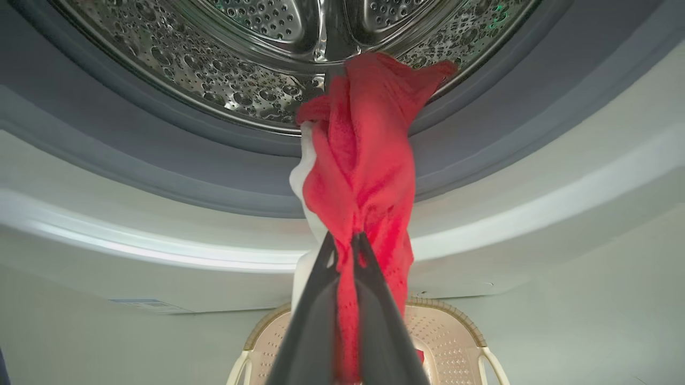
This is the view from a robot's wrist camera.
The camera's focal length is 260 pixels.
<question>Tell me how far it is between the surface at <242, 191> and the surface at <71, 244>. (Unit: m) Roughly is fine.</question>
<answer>Approx. 0.13 metres</answer>
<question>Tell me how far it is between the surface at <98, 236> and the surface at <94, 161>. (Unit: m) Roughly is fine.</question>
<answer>Approx. 0.08 metres</answer>
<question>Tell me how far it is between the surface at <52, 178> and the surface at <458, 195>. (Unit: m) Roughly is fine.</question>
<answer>Approx. 0.28 metres</answer>
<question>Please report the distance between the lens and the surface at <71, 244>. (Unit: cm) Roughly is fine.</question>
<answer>Approx. 19 centimetres</answer>
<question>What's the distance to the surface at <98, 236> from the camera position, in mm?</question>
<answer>Approx. 196 millimetres</answer>
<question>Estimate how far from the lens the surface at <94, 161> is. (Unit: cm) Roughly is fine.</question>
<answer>Approx. 15 centimetres</answer>
